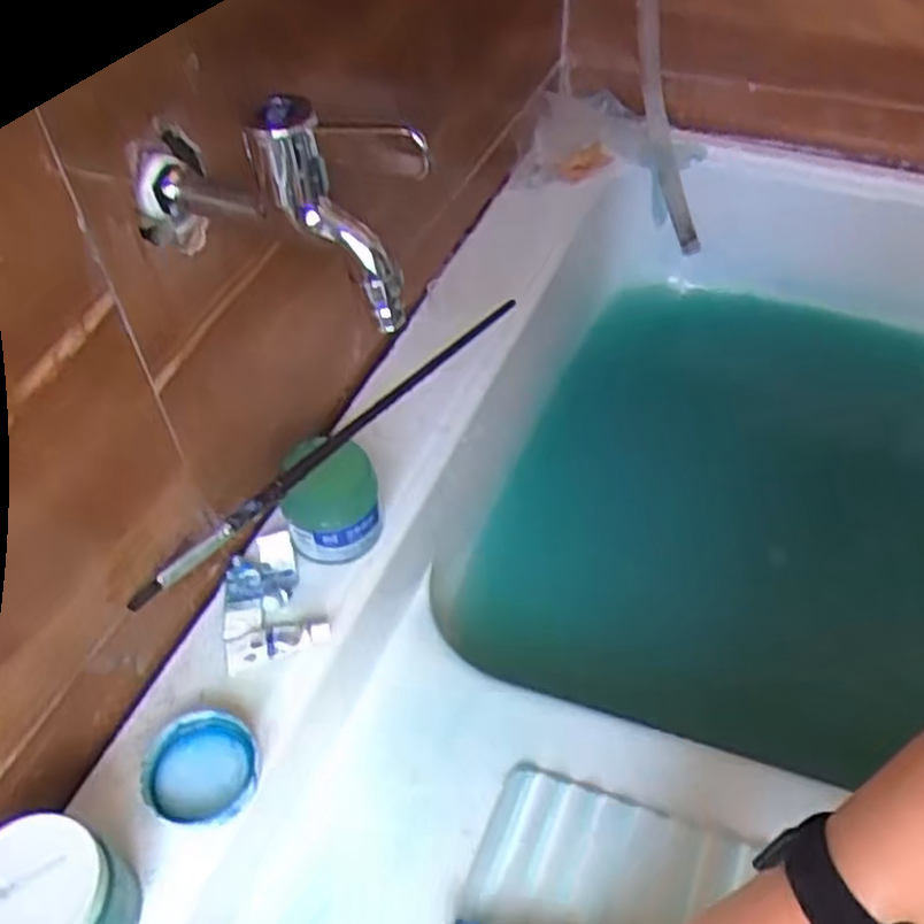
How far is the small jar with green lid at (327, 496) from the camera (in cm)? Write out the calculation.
Edge pixels: (322, 437), (322, 564)
Physical size across the view ~ 7.4 cm
Apparent size = 564 - 437 = 127 px
Focal length ~ 850 px
Distance from the camera = focal length * physical size / apparent size = 850 * 7.4 / 127 = 49.5 cm
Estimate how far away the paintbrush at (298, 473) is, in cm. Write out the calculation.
Edge pixels: (127, 608), (513, 307)
Physical size across the view ~ 28.5 cm
Apparent size = sqrt((513 - 127)**2 + (608 - 307)**2) = 489 px
Distance from the camera = focal length * physical size / apparent size = 850 * 28.5 / 489 = 49.5 cm
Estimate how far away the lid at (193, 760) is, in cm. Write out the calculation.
Edge pixels: (142, 769), (258, 769)
Physical size across the view ~ 5.7 cm
Apparent size = 258 - 142 = 116 px
Distance from the camera = focal length * physical size / apparent size = 850 * 5.7 / 116 = 41.8 cm
